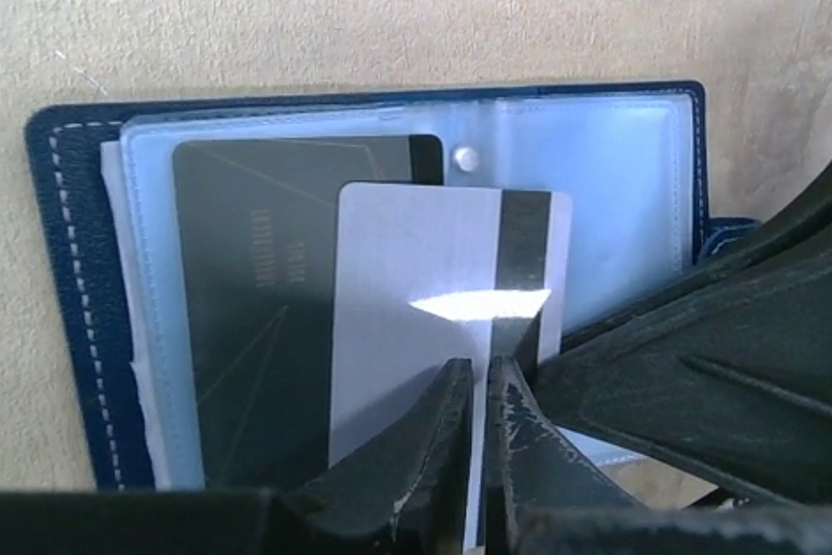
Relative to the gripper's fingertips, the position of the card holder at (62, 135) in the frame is higher.
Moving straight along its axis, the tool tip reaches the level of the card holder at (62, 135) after 7 mm.
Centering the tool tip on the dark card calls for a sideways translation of 39 mm left.
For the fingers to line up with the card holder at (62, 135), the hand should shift 65 mm left.
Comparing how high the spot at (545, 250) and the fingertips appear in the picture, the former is higher.
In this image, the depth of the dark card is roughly 124 mm.
